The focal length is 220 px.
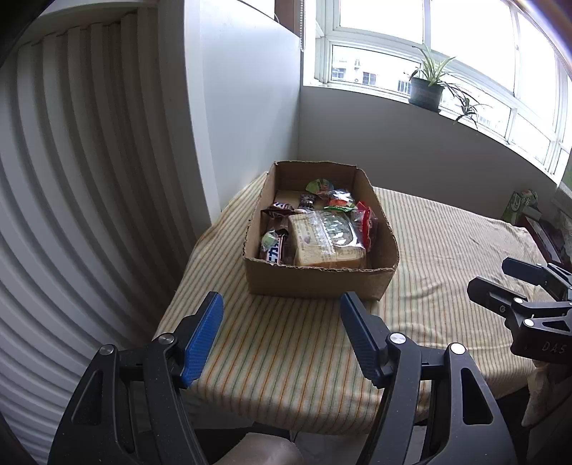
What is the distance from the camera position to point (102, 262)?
25.2cm

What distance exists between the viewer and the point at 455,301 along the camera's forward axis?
225 mm

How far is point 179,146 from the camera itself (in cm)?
23.8

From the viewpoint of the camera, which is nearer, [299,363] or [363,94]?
[299,363]

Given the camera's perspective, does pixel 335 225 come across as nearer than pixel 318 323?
No

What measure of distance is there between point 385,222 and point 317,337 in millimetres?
162

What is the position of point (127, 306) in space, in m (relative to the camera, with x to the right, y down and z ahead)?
(-0.276, 0.124, 0.308)

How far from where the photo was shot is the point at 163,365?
0.058 meters

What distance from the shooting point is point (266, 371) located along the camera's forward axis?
7.12 inches

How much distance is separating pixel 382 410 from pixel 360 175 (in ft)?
1.260

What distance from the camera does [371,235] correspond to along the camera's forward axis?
262mm

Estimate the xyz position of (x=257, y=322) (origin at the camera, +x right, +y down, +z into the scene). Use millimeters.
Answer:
(-26, 91, 221)

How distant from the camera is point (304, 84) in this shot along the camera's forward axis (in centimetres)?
68.6

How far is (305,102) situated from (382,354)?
85.0cm

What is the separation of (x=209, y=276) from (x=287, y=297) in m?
0.103

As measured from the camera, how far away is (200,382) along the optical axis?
16.7 cm

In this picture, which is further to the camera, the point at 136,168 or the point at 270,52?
the point at 270,52

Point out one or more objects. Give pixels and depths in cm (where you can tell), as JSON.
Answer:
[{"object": "open cardboard box", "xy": [315, 283], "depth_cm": 21.5}, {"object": "white ribbed cabinet", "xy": [72, 179]}, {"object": "striped tablecloth", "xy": [286, 343], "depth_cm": 20.2}, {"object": "green carton", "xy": [518, 206]}, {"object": "potted plant", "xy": [427, 86], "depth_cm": 52.3}, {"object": "red packet", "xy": [366, 222], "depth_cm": 25.0}]
